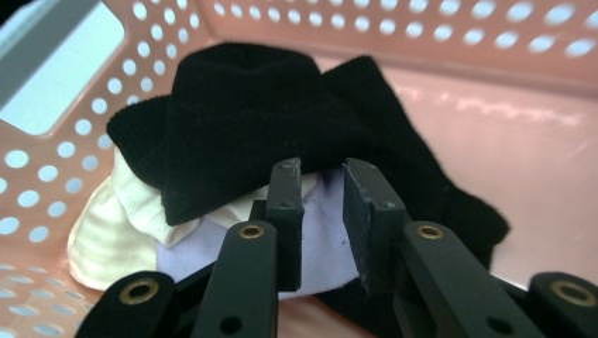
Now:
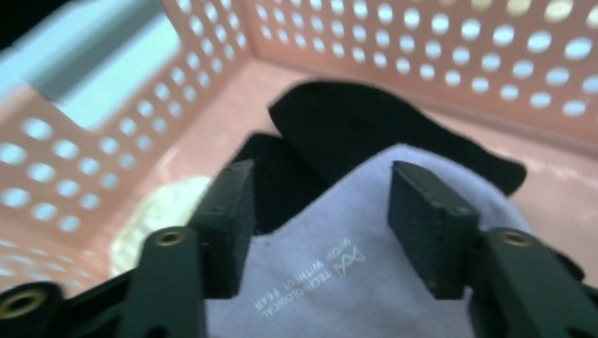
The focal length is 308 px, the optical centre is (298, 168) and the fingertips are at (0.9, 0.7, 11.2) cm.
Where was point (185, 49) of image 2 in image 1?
[132, 39]
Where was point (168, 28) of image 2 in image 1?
[110, 19]
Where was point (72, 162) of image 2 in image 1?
[27, 171]
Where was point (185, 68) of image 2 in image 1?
[136, 58]
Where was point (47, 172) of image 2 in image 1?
[3, 185]
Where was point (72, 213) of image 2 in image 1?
[38, 223]
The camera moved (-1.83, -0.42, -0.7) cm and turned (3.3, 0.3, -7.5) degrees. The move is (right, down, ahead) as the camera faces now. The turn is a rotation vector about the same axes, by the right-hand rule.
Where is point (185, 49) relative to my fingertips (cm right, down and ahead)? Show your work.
Same point in image 1: (132, 39)
Lens distortion: small
Corrected for the turn = (132, 39) rotated by (-3.3, -0.3, 7.5) degrees = (151, 39)
Parallax in x = 151 - 185 = -34 px
Pixels from centre = 151 - 298 = -147 px
Depth = (focal length * move right - pixels from centre * move ahead) / parallax = (308 * (-1.83) - (-147) * (-0.7)) / (-34) = (-563.64 - 102.9) / (-34) = -666.54 / (-34) = 19.6 cm
Right of the camera = (x - centre x) * depth / focal length = (185 - 298) * 19.6 / 308 = -7.2 cm
Down from the camera = (y - centre y) * depth / focal length = (49 - 168) * 19.6 / 308 = -7.6 cm
From the fingertips = (right, down, depth) - fingertips = (-7.2, -7.6, 19.6) - (0.9, 0.7, 11.2) = (-8.1, -8.3, 8.4) cm
Between the fingers? no
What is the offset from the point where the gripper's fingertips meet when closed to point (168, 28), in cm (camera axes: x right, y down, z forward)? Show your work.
Same point in image 1: (110, 19)
Lens distortion: small
Corrected for the turn = (110, 19) rotated by (-3.3, -0.3, 7.5) degrees = (132, 17)
Parallax in x = 132 - 168 = -36 px
Pixels from centre = 132 - 298 = -166 px
Depth = (focal length * move right - pixels from centre * move ahead) / parallax = (308 * (-1.83) - (-166) * (-0.7)) / (-36) = (-563.64 - 116.2) / (-36) = -679.84 / (-36) = 18.9 cm
Right of the camera ~ -8.1 cm
Down from the camera ~ -8.7 cm
From the fingertips = (right, down, depth) - fingertips = (-8.1, -8.7, 18.9) - (0.9, 0.7, 11.2) = (-9.0, -9.4, 7.7) cm
Between the fingers? no
